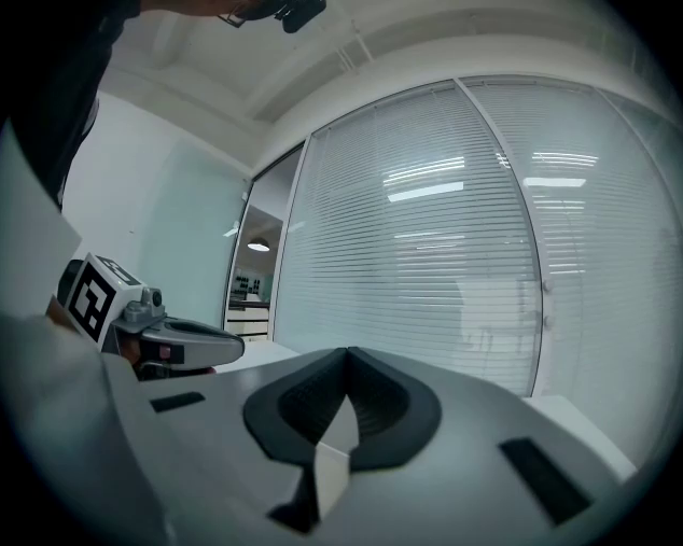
What's the camera's distance to pixel (x=371, y=325)?
[1] 0.55m
[2] 0.25m
Answer: [1] 0.55m
What's the camera's distance to pixel (x=350, y=233)?
[1] 0.67m
[2] 0.37m
[3] 0.11m
[4] 0.20m
Answer: [1] 0.67m
What's the camera's distance to pixel (x=457, y=344)?
[1] 0.22m
[2] 0.38m
Answer: [2] 0.38m
What's the camera's distance to pixel (x=329, y=264)?
[1] 0.70m
[2] 1.20m
Answer: [1] 0.70m
What's the camera's distance to pixel (x=374, y=337)?
[1] 0.89m
[2] 0.53m
Answer: [2] 0.53m
What's the camera's distance to pixel (x=218, y=153)?
[1] 1.79m
[2] 1.21m
Answer: [2] 1.21m
